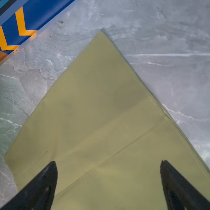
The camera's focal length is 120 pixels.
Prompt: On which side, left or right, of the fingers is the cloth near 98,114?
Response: Left, that's it.

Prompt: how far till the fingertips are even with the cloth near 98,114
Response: I'd say 16.9 centimetres.

